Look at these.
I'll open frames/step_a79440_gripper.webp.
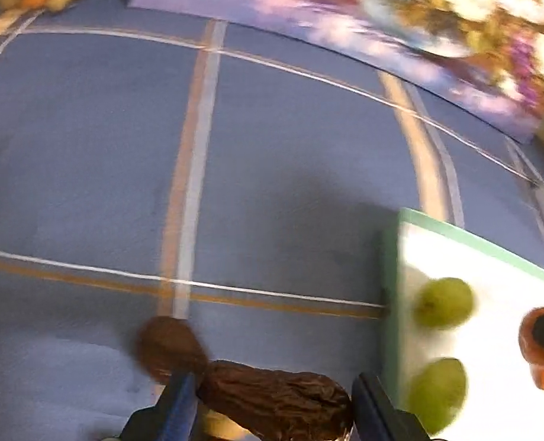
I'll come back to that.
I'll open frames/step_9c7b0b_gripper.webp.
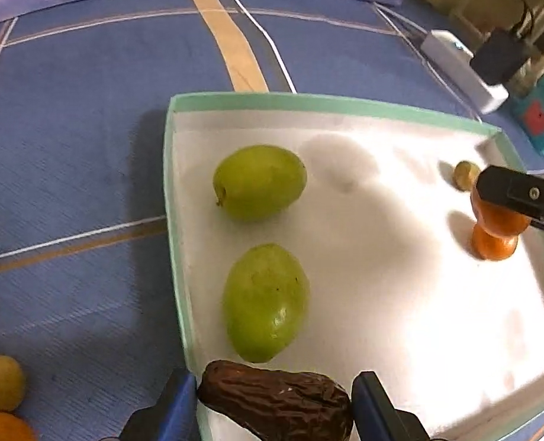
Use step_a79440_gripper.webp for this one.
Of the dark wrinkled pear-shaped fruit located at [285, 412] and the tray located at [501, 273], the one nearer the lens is the dark wrinkled pear-shaped fruit.
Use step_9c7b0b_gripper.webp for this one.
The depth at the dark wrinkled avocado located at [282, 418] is 9 centimetres.
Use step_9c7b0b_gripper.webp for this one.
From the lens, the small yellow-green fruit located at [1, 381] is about 11 centimetres away.
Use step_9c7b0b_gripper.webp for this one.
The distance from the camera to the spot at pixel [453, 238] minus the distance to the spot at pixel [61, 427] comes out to 11 centimetres.
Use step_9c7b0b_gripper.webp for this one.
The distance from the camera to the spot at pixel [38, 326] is 15 centimetres.
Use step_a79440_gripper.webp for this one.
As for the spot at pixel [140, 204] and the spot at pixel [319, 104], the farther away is the spot at pixel [319, 104].
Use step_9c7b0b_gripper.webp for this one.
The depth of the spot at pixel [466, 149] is 29 centimetres.
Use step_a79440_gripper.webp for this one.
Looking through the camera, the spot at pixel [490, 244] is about 27 centimetres away.
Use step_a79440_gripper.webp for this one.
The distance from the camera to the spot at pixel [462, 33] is 36 centimetres.
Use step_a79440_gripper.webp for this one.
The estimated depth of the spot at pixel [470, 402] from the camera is 22 centimetres.
